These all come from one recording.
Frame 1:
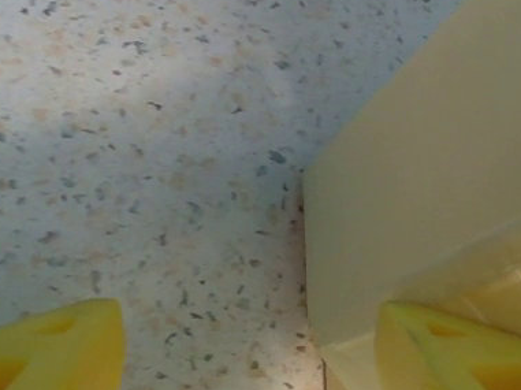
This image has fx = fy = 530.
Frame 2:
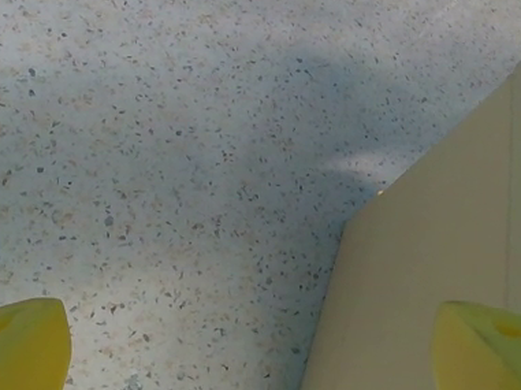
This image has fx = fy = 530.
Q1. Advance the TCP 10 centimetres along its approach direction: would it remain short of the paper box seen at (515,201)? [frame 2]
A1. no

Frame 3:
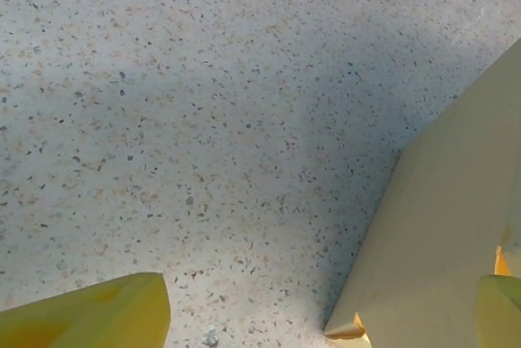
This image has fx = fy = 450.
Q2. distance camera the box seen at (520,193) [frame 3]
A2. 15.0 centimetres

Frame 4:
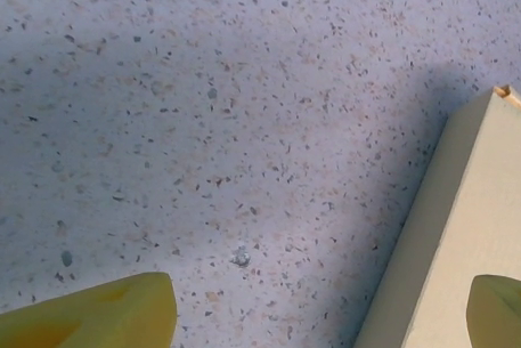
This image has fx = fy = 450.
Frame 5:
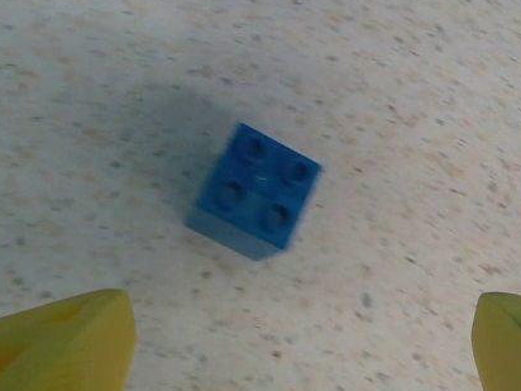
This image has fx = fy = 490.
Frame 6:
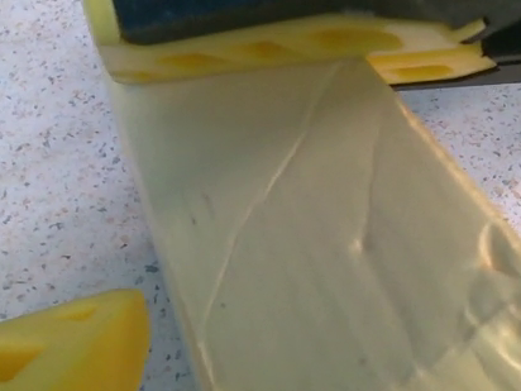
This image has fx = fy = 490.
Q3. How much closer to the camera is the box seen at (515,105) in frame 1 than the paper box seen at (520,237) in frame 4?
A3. 11.6 centimetres

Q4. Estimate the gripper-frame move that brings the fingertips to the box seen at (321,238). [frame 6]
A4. 0.2 centimetres right, 3.2 centimetres up, 1.7 centimetres back

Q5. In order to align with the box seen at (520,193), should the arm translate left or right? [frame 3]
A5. right

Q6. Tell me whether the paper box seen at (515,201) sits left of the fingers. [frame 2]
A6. no

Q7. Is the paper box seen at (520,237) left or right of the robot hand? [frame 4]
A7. right

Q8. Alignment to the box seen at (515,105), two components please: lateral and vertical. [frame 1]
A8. 3.6 centimetres right, 4.3 centimetres up

